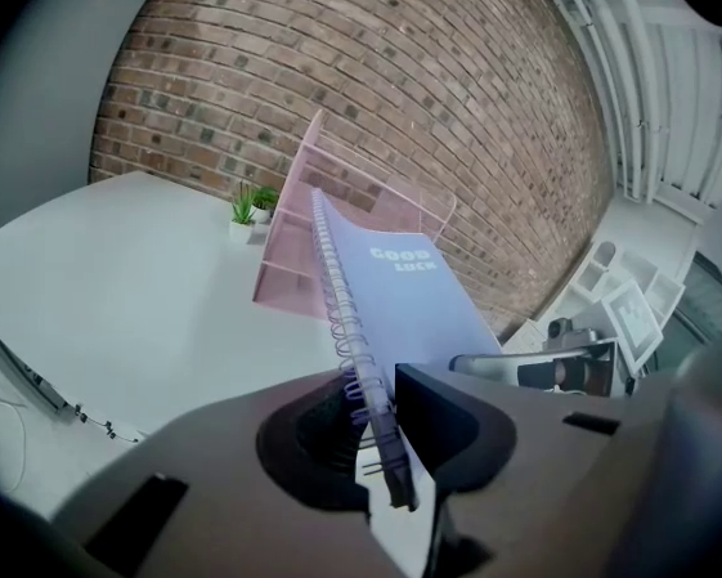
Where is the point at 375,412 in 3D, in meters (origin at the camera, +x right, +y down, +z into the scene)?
(0.006, 0.058, 0.083)

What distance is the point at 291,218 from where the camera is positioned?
0.23m

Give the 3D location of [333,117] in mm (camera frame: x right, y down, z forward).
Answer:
(-89, -493, 441)

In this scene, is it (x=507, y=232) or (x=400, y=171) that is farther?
(x=507, y=232)

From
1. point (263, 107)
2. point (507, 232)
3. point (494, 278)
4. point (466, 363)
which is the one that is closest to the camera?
point (466, 363)

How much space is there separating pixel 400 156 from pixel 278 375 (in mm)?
678

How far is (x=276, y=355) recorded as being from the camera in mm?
252

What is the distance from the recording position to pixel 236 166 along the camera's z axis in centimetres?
46.1

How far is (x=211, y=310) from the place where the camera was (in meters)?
0.25

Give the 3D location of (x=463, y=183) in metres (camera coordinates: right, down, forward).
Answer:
(0.413, -0.424, 0.650)

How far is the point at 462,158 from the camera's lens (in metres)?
0.59

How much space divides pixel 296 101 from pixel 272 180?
0.25m

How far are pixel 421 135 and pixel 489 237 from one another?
2.080ft

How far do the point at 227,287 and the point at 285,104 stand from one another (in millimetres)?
515

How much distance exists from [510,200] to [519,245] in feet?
1.19

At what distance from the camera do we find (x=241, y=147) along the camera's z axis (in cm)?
43.3

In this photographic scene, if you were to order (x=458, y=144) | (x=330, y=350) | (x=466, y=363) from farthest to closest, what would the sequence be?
(x=458, y=144) > (x=330, y=350) > (x=466, y=363)

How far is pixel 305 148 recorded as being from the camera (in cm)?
18.0

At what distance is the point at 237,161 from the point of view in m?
0.45

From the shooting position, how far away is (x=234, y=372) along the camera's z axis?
0.682ft

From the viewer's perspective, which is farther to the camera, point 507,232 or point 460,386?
point 507,232

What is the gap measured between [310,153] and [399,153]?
0.50 metres

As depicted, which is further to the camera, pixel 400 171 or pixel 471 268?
pixel 471 268
